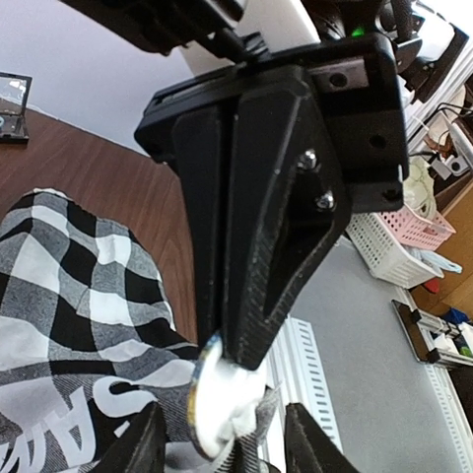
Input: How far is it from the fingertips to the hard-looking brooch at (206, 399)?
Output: 2.3 centimetres
